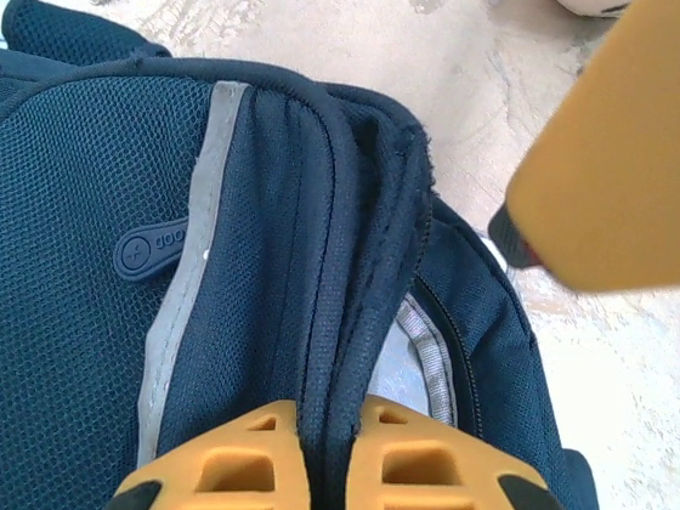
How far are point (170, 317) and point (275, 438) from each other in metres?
0.06

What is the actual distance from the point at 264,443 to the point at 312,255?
0.03 metres

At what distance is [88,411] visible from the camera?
12.8cm

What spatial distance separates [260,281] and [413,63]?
24.9 centimetres

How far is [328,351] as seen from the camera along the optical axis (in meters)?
0.08

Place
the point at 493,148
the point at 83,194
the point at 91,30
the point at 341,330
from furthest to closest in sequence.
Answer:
the point at 493,148 → the point at 91,30 → the point at 83,194 → the point at 341,330

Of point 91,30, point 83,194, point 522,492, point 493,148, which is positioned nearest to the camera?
point 522,492

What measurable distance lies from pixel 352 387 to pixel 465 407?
0.290 ft

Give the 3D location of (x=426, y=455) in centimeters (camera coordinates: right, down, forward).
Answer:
(1.3, 3.0, 7.1)

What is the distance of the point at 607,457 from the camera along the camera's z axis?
227 mm

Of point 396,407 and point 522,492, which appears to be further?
point 396,407

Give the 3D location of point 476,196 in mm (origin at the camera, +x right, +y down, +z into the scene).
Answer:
(80, -34, 279)

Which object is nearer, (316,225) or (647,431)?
(316,225)

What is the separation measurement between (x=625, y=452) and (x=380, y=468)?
0.712 ft

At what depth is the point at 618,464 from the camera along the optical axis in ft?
0.74

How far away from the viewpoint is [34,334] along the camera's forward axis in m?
0.14

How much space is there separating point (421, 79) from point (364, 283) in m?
0.26

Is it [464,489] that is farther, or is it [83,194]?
[83,194]

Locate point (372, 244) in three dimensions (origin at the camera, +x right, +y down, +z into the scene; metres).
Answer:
(0.006, -0.002, 0.089)

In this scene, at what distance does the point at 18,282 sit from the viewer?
0.14m

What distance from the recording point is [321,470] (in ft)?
0.24

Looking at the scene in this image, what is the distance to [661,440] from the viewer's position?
0.765ft

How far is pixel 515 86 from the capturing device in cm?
31.9
